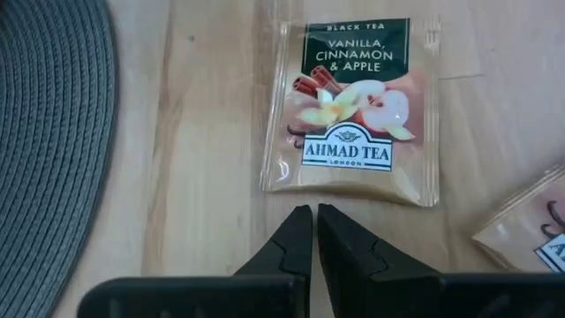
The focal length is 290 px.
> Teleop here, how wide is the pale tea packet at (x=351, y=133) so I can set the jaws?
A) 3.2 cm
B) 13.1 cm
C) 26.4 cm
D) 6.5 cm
D
